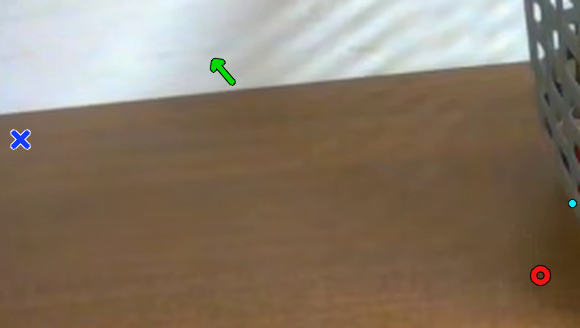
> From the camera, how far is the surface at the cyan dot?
39.2 centimetres.
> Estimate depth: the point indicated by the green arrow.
63.3 centimetres.
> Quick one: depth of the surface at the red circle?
35.5 centimetres.
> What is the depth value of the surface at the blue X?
63.7 centimetres.
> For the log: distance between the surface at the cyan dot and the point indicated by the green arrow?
34.7 centimetres.
